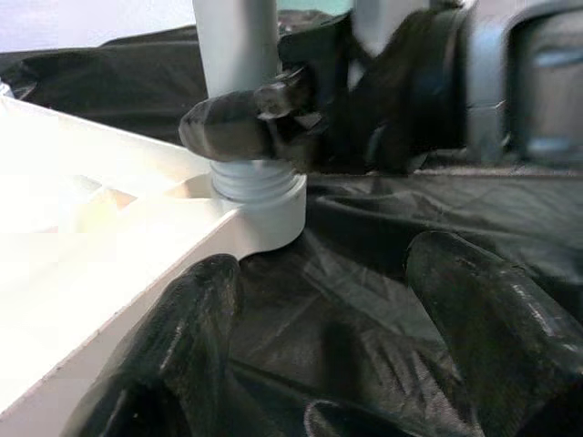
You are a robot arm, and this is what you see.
Q1. The surface at (383, 29) or the surface at (375, 340), which one's closer?
A1. The surface at (383, 29)

Q2. Looking at this photo, is the surface at (293, 380) or the surface at (92, 140) farther from where the picture was taken?
A2. The surface at (92, 140)

Q3. How far off is the surface at (485, 123) from whoever took this picture (cm)?
A3. 10.4 centimeters

Q4. I need to know if the surface at (263, 330) is closer than 9.4 centimeters to the camera. Write 1 for yes and 0 for no.
A4. 0

Q5. the depth at the surface at (524, 103) (cm)?
A5. 9.7 centimeters

Q6. Distance between the surface at (263, 330) and the surface at (383, 29) please
(Unit: cm)
A6. 11.6 centimeters

Q7. how far is the surface at (485, 123) from the surface at (293, 380) in real life
(Unit: cm)
A7. 10.4 centimeters

Q8. Quick check: how far is the surface at (92, 140) from the surface at (375, 340) (cm)?
A8. 21.1 centimeters

